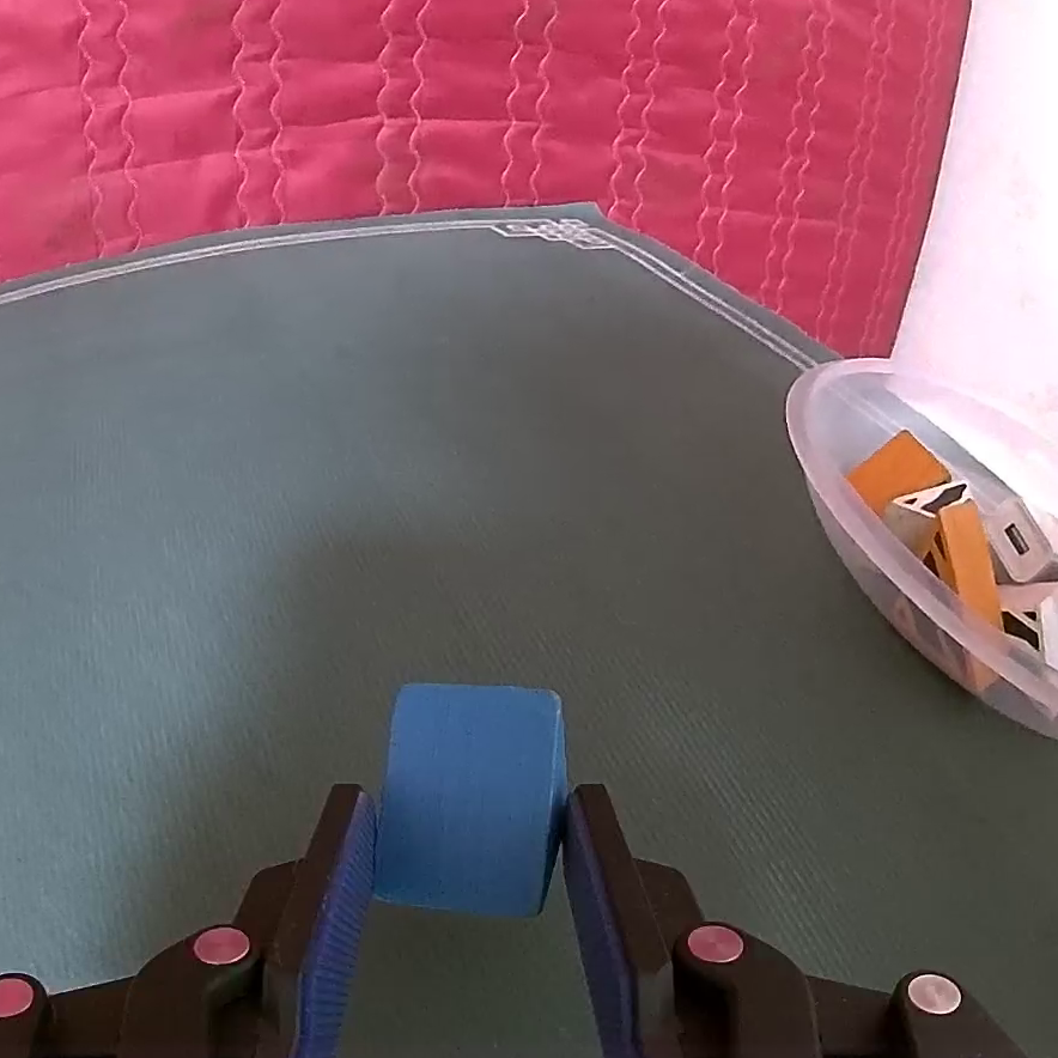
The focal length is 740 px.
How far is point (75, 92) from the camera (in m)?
0.323
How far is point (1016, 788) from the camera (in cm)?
17.5
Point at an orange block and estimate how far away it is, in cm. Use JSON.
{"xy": [899, 466], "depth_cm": 25.4}
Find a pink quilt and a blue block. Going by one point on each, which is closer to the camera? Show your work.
Pink quilt: pixel (293, 11), depth ~ 34.6 cm
Blue block: pixel (473, 773), depth ~ 11.8 cm
Comparison: 11.8 < 34.6
Answer: blue block
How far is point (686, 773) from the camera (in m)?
0.174
